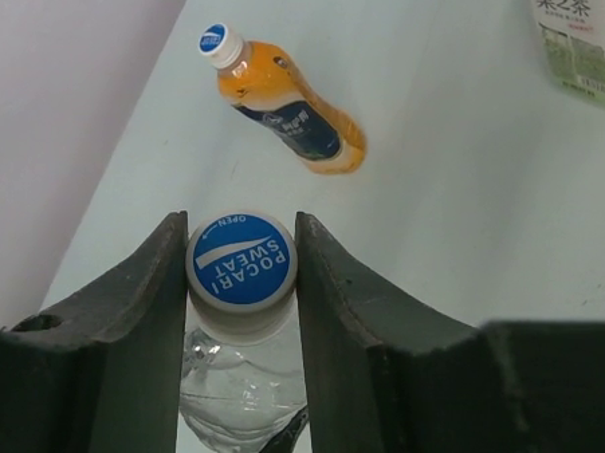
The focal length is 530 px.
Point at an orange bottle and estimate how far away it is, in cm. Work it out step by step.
Pixel: (260, 82)
Endpoints: (260, 123), (301, 77)
Apparent span = √((301 − 260)² + (123 − 77)²) = 62 px
Real span ≈ 5.1 cm
Depth = focal length × real span ÷ apparent span = 530 × 5.1 ÷ 62 = 43.6 cm
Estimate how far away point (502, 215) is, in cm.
43.8
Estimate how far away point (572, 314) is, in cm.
38.3
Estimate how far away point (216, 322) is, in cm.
12.8
